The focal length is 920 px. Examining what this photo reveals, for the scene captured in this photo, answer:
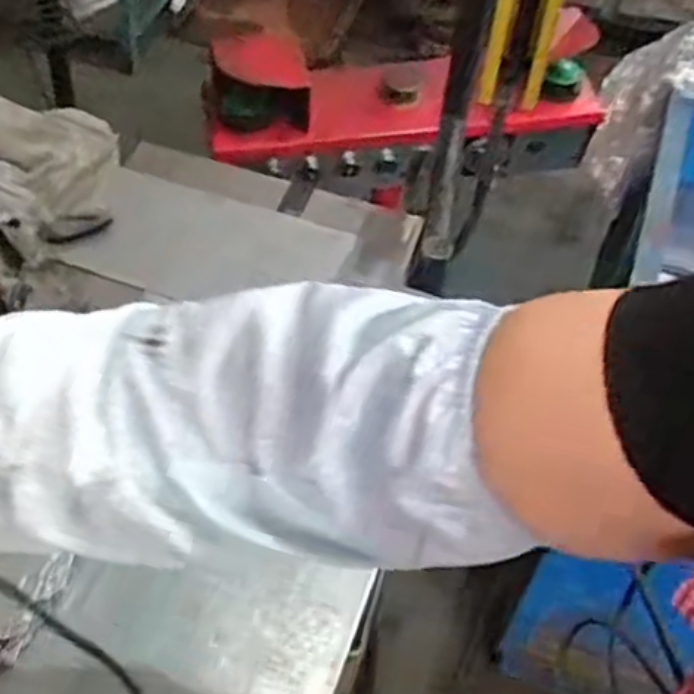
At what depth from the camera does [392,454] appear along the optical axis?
29.5 cm

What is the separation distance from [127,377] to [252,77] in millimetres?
967

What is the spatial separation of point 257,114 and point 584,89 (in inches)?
19.44

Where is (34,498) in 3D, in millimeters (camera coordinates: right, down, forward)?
(-115, 56, 333)

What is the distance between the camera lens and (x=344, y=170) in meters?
1.339

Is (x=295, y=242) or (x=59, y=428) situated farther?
(x=295, y=242)

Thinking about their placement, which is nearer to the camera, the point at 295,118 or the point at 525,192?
the point at 295,118

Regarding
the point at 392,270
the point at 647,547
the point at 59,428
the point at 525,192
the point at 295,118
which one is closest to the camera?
the point at 647,547

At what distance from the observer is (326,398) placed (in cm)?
30.6

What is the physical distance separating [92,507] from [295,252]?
503 millimetres

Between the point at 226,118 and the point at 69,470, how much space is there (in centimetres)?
101.1

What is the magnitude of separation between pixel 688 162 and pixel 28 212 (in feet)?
4.092

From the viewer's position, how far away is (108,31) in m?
2.553

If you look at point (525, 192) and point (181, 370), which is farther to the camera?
point (525, 192)

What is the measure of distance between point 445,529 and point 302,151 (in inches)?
41.80

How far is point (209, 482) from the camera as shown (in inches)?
12.98

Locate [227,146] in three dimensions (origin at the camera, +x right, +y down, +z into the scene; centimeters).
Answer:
(-17.1, -28.7, 129.6)

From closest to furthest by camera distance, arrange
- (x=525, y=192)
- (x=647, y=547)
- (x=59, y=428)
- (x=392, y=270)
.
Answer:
1. (x=647, y=547)
2. (x=59, y=428)
3. (x=392, y=270)
4. (x=525, y=192)

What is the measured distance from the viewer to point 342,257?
81.5cm

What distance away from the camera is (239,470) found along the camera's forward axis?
330 millimetres

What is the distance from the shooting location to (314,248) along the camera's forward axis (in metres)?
0.818

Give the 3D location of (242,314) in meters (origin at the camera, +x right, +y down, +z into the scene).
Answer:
(-0.038, -0.012, 0.327)

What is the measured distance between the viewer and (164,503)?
1.082 ft
